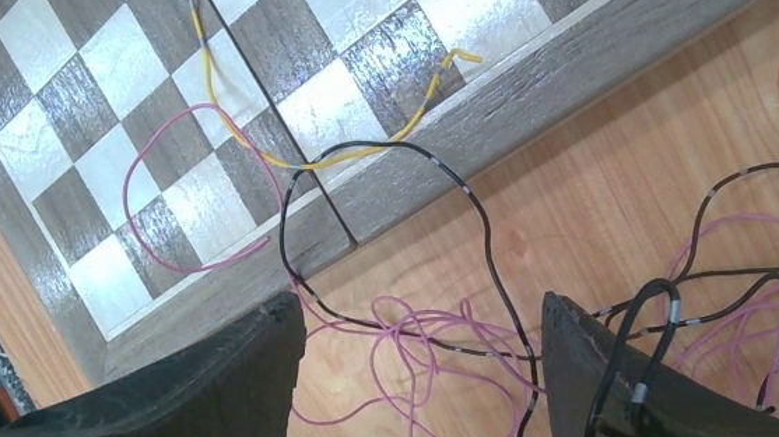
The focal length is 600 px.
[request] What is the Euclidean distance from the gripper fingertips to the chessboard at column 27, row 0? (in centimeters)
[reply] approximately 20 cm
